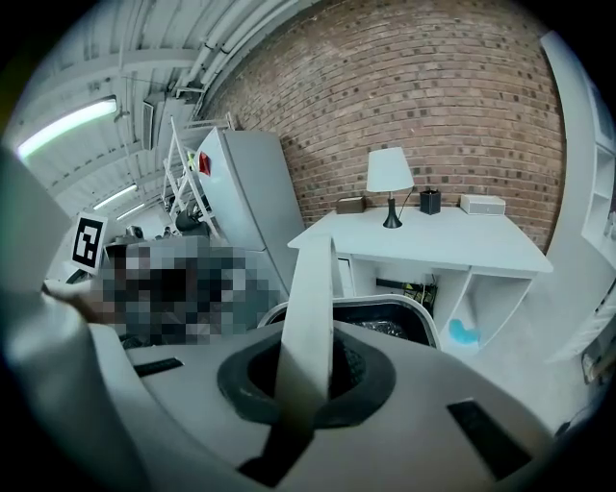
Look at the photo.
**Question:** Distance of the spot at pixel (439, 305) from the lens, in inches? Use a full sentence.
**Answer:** The z-distance from the camera to the spot at pixel (439, 305) is 28.2 in.

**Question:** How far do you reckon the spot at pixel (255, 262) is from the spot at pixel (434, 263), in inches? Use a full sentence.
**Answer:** The real-world distance between the spot at pixel (255, 262) and the spot at pixel (434, 263) is approximately 43.3 in.

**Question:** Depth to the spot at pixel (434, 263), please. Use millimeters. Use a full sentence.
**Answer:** The spot at pixel (434, 263) is at a depth of 403 mm.

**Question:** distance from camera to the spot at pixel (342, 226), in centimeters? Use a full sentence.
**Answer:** Relative to the camera, the spot at pixel (342, 226) sits at a depth of 84.0 cm.

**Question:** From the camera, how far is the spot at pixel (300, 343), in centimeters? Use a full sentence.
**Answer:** The spot at pixel (300, 343) lies at roughly 6.4 cm from the camera.

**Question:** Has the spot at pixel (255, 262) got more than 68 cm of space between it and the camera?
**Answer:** yes

